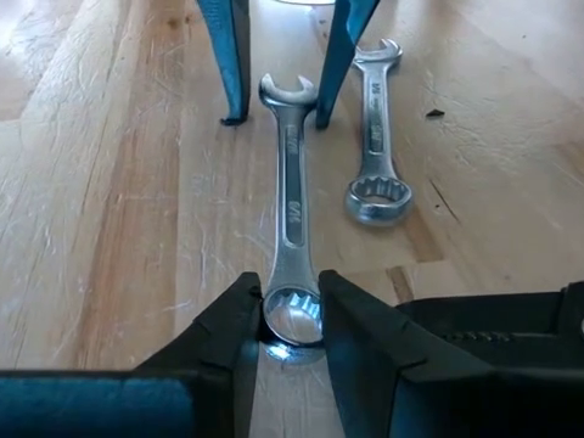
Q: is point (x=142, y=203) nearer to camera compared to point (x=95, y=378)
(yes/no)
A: no
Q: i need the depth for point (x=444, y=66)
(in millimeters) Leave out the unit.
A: 156
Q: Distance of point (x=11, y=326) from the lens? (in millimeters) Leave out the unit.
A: 90
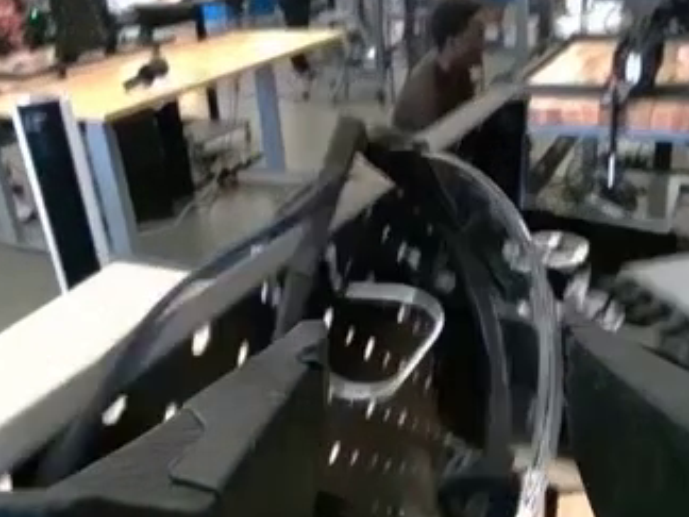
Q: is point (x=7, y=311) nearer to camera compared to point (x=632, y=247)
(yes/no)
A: no
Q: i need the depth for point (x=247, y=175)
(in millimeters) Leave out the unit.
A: 3959
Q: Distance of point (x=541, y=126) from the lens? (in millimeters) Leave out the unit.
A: 1835
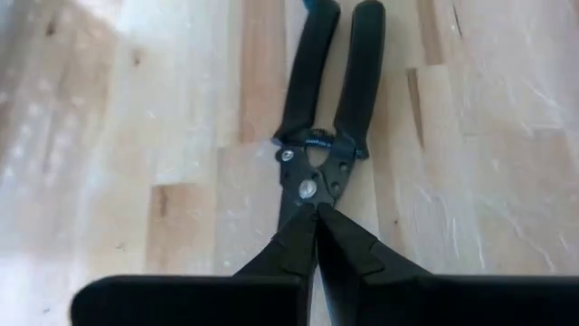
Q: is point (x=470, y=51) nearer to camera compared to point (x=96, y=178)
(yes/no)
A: yes
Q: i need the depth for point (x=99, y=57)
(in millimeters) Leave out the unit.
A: 221
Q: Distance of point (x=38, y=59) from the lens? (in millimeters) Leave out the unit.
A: 238
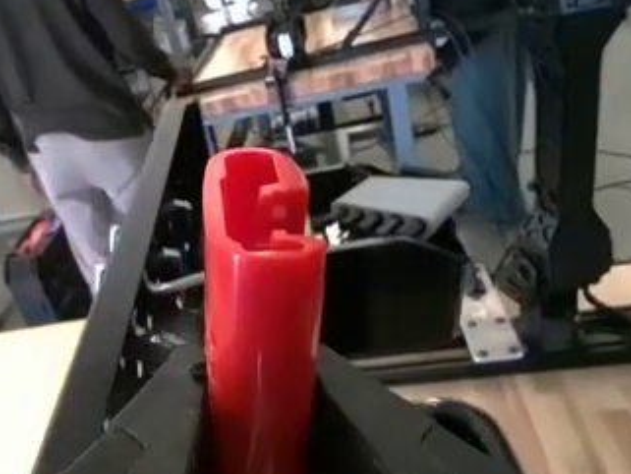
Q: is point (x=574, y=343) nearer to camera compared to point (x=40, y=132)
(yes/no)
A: yes
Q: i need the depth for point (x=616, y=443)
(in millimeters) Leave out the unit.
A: 628
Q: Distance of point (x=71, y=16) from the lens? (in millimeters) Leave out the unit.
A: 1414
